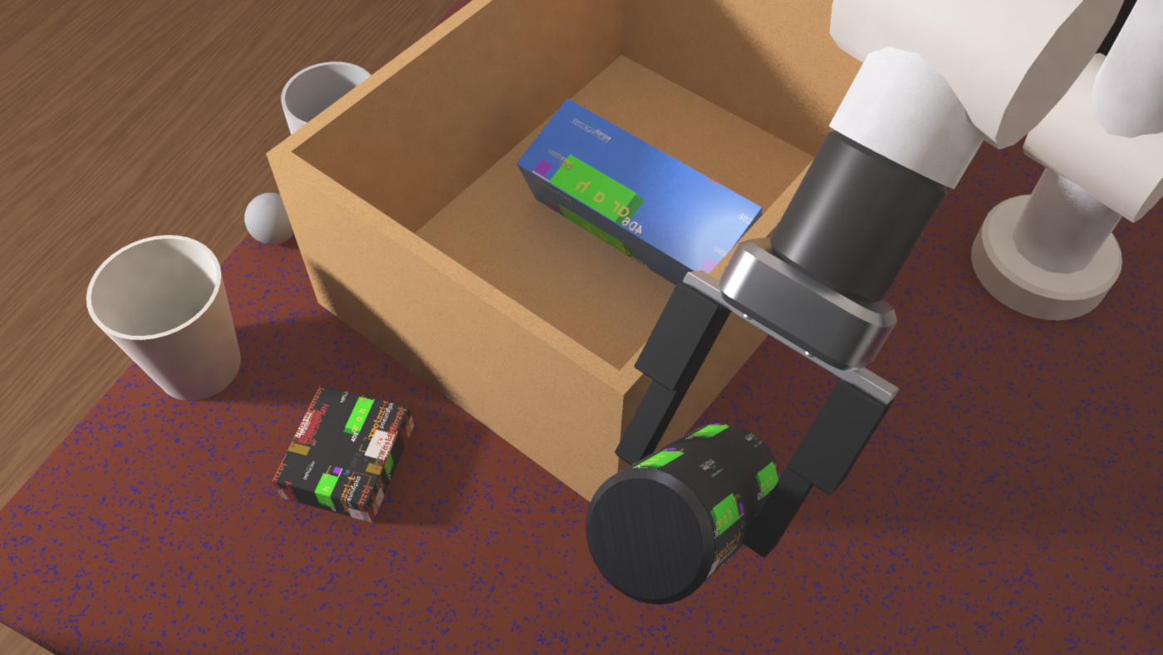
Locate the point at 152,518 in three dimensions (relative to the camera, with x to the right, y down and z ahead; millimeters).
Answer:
(-301, 134, 714)

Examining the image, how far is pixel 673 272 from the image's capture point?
2.627 ft

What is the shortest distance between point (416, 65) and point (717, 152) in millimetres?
300

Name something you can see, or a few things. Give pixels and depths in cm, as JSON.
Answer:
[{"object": "can", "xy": [679, 512], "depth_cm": 46.9}]

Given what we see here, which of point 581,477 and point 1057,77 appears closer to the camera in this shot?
point 1057,77

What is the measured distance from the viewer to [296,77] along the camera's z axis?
833mm

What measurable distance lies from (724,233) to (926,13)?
35.2 cm

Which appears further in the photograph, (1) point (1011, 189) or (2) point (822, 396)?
(1) point (1011, 189)

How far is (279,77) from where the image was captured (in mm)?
2240

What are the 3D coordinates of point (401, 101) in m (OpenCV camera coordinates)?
(-0.132, -0.166, 0.750)

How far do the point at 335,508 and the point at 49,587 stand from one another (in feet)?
0.637

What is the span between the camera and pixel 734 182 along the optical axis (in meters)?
0.894

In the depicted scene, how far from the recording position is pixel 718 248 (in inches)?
30.04

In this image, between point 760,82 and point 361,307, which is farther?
point 760,82

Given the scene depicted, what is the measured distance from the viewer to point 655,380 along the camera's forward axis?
0.518 m

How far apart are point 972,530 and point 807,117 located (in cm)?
37.6

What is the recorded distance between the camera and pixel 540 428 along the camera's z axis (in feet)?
2.267

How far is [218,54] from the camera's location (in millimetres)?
2282
